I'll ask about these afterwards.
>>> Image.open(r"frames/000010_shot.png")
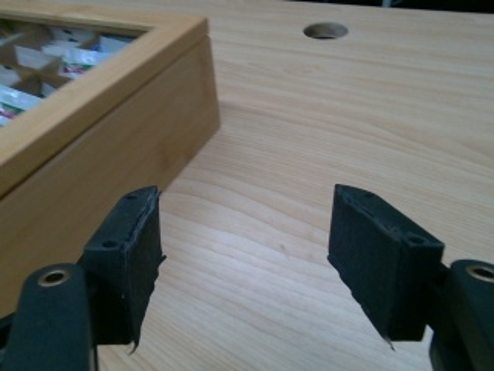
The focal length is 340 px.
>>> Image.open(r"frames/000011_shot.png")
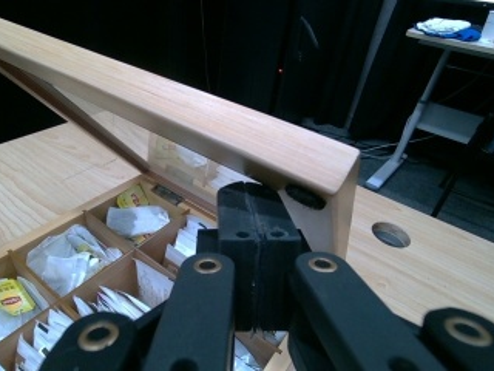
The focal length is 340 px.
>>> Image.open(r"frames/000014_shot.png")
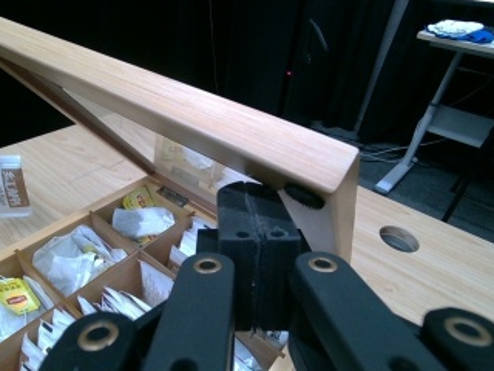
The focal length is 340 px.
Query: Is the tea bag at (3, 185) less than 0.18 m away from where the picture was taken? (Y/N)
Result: N.
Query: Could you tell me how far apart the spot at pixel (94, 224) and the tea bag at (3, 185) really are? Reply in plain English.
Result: Approximately 0.114 m.
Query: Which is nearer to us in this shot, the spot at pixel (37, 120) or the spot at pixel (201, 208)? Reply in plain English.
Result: The spot at pixel (201, 208) is closer.
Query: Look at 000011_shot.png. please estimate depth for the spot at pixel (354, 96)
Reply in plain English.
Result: 2.235 m from the camera.
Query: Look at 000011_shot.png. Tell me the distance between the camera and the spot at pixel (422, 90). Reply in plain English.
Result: 2.103 m.
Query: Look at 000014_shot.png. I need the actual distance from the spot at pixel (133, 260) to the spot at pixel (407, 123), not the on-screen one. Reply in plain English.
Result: I'd say 2.316 m.
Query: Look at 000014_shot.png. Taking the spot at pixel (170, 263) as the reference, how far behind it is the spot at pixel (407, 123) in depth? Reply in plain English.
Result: Close to 1.955 m.
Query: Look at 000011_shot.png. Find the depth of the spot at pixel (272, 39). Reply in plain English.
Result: 1.819 m.
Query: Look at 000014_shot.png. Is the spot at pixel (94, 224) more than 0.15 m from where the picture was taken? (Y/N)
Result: Y.
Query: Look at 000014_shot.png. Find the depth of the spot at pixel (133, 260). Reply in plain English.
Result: Maybe 0.268 m.
